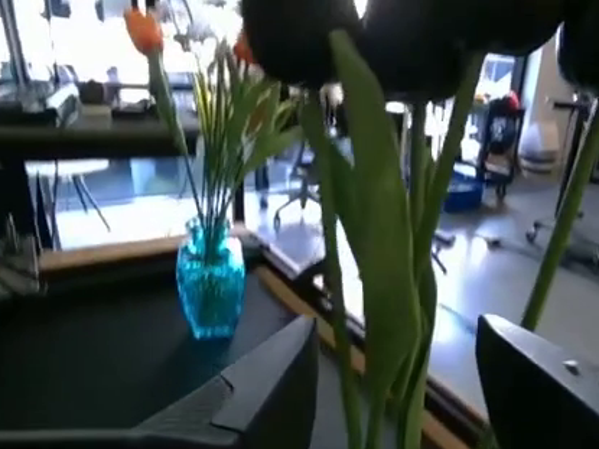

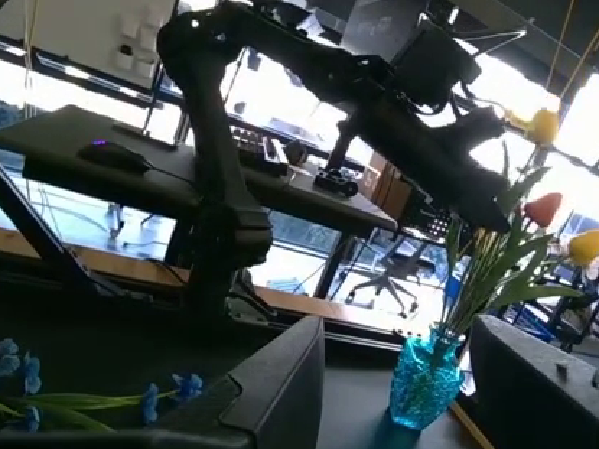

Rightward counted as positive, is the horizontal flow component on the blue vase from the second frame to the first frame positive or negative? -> Negative.
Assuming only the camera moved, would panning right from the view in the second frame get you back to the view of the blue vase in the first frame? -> Yes.
